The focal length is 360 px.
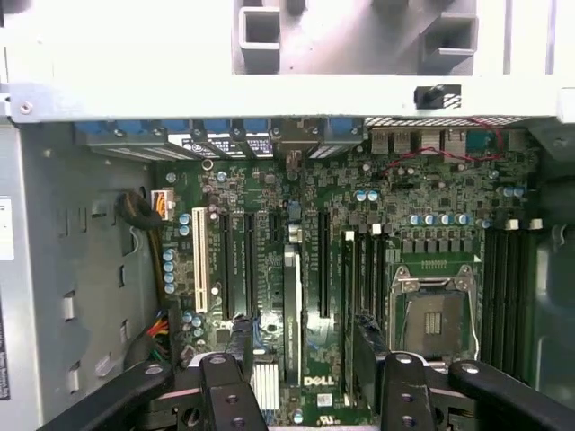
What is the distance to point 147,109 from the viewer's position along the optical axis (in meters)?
0.141

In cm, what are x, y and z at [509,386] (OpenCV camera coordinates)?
(5.6, 4.2, 8.7)

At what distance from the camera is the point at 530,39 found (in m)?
0.308

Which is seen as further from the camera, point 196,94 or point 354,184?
point 354,184

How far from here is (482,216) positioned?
301mm

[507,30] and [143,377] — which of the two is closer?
[143,377]

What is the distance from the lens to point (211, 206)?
0.283 m

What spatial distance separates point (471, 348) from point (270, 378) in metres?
0.178

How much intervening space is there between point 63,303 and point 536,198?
13.91 inches

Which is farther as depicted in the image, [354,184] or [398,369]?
[354,184]

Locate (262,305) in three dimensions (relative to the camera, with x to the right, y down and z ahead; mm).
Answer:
(-20, 73, 302)

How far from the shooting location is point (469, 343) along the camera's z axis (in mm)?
308

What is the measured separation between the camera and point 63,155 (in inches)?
6.88

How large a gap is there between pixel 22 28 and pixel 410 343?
428 millimetres

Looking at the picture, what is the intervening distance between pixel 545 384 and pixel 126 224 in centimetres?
36.5

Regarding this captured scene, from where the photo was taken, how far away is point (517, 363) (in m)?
0.310

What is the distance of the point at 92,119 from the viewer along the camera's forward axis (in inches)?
5.61

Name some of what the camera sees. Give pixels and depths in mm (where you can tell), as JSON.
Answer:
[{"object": "empty processor socket", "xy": [436, 310], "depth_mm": 305}, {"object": "gpu", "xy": [292, 306]}]
